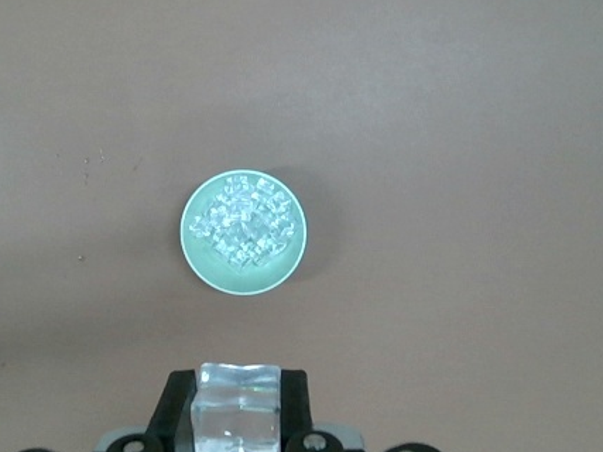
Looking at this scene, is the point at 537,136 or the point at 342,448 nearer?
the point at 342,448

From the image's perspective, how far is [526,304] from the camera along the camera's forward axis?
2.149 ft

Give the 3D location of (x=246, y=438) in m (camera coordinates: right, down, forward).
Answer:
(-0.015, 0.056, 0.146)

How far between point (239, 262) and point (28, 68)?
0.326 metres

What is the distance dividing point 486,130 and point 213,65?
1.038 ft

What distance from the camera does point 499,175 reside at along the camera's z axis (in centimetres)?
63.2

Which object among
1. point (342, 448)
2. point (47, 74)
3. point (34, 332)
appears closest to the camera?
point (342, 448)

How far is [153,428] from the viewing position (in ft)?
0.413

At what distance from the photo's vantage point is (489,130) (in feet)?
2.047

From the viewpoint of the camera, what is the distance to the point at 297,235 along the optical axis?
59.9 cm

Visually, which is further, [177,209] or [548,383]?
[548,383]

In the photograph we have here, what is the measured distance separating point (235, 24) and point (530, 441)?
0.602 meters

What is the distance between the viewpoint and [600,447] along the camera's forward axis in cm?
68.4

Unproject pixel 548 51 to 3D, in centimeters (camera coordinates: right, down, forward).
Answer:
(27.5, -19.5, 61.3)

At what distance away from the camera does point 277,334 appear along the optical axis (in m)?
0.650

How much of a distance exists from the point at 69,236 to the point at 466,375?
49.6 centimetres

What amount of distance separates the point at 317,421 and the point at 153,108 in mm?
418

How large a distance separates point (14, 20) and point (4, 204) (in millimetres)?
210

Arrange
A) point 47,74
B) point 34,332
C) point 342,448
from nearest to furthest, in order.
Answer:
point 342,448 < point 47,74 < point 34,332

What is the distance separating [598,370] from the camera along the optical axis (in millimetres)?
670

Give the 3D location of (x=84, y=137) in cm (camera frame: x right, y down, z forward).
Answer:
(-25.0, -10.1, 61.0)

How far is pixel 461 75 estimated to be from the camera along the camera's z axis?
2.015 ft

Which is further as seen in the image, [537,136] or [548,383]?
[548,383]
